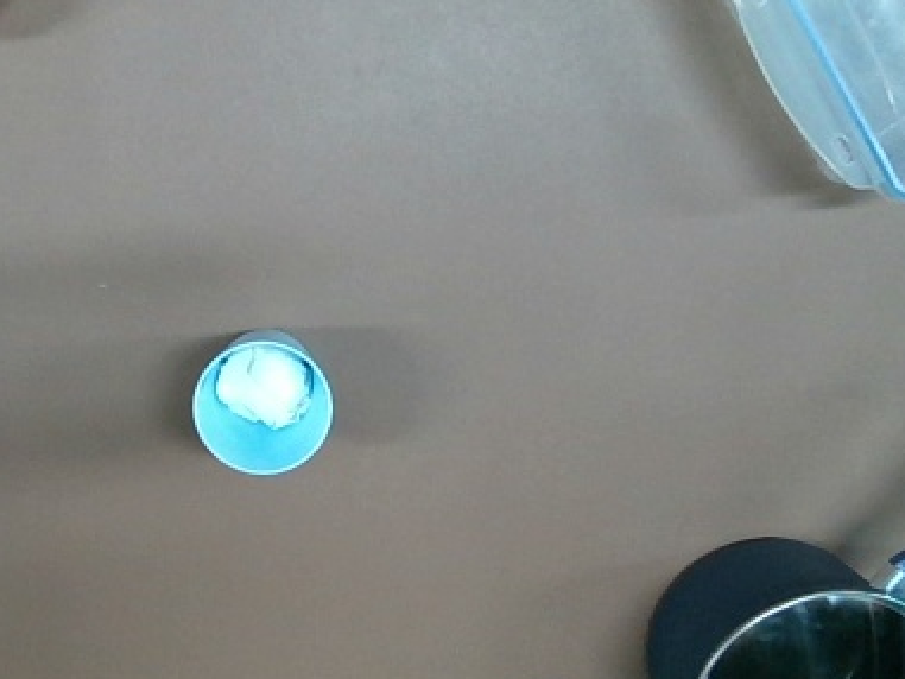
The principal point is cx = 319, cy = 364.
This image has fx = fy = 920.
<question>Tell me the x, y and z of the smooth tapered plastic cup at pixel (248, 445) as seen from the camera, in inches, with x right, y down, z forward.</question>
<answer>(-1.7, 1.9, 21.8)</answer>
